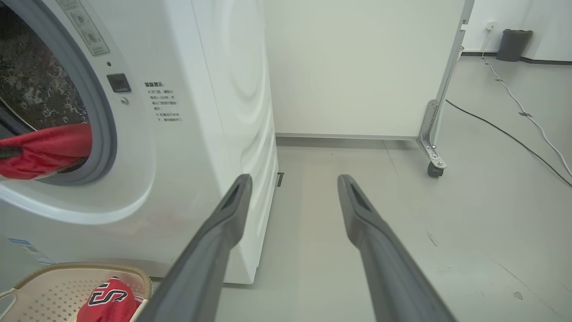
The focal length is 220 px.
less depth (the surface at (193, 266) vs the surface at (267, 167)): The surface at (193, 266).
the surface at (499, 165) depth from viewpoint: 819 mm.
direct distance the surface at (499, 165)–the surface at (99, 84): 1216 mm.
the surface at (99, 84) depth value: 257 mm.
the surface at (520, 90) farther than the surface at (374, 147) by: 527 mm.
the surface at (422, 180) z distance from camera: 778 mm.
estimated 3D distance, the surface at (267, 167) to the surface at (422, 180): 568 mm.
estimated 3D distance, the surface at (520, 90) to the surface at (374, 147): 1531 mm.
